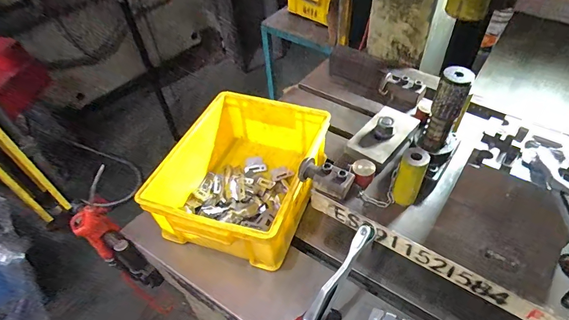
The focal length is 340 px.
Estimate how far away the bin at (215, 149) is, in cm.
70.0
